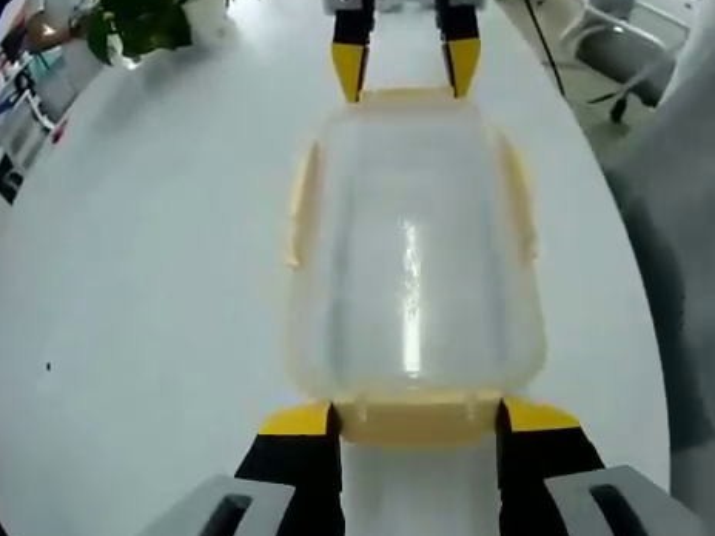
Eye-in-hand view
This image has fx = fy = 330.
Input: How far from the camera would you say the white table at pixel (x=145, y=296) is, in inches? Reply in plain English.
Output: The camera sees the white table at pixel (x=145, y=296) at a depth of 9.5 inches.
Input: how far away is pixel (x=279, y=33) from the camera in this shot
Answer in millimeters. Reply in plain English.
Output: The estimated depth of pixel (x=279, y=33) from the camera is 416 millimeters.
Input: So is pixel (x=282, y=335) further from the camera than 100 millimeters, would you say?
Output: yes
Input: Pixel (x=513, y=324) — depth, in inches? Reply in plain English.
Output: The camera sees pixel (x=513, y=324) at a depth of 7.1 inches.
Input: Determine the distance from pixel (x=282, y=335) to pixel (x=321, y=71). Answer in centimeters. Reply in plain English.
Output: Between pixel (x=282, y=335) and pixel (x=321, y=71), the distance is 30.0 centimeters.
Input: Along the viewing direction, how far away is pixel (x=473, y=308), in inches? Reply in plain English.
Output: In camera coordinates, pixel (x=473, y=308) has a depth of 7.3 inches.
